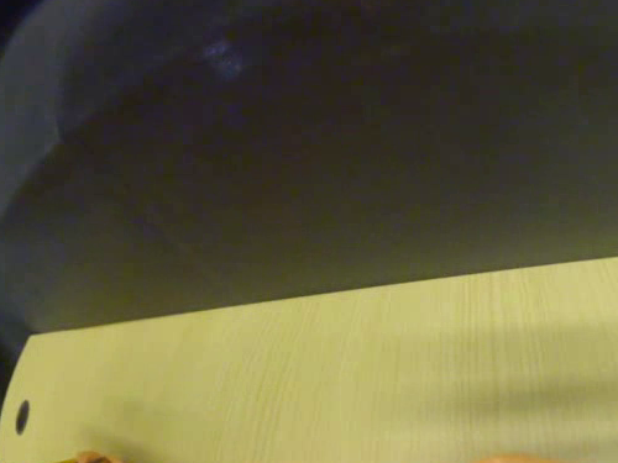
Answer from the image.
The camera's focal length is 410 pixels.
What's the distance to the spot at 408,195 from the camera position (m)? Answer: 0.261 m
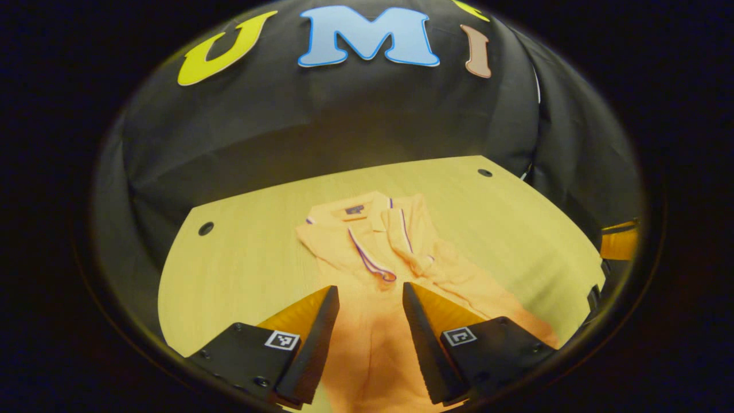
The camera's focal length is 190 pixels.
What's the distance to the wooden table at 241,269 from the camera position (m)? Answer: 0.258 m
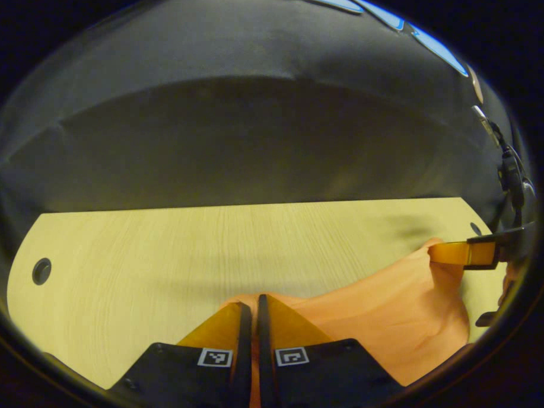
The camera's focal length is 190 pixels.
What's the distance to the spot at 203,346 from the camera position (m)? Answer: 0.065 m
